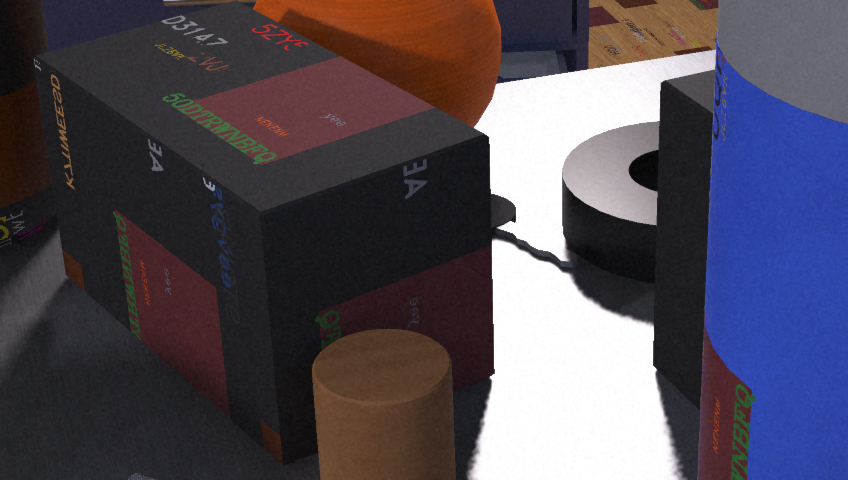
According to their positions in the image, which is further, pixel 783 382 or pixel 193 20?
pixel 193 20

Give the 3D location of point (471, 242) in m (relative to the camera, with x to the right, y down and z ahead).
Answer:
(0.012, 0.001, 0.450)

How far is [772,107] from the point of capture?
263 millimetres

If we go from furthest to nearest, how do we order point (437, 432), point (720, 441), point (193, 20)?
1. point (193, 20)
2. point (437, 432)
3. point (720, 441)

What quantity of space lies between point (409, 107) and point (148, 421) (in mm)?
106

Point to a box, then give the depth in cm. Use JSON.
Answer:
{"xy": [264, 208], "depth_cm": 40.9}

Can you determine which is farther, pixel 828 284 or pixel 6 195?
pixel 6 195

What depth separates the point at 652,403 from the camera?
0.46m

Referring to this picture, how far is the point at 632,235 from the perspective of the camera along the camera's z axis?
0.51 meters

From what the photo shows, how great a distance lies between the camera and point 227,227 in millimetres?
424

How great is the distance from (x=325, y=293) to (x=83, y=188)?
102 millimetres

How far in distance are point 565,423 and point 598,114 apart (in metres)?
0.19

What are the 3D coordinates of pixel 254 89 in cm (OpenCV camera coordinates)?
(-4.5, -4.0, 46.9)

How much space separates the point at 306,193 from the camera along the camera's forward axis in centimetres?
41.5

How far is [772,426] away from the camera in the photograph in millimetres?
286

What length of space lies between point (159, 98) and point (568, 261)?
0.433 ft

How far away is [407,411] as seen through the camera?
407 millimetres

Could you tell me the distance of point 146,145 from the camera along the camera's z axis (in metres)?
0.45
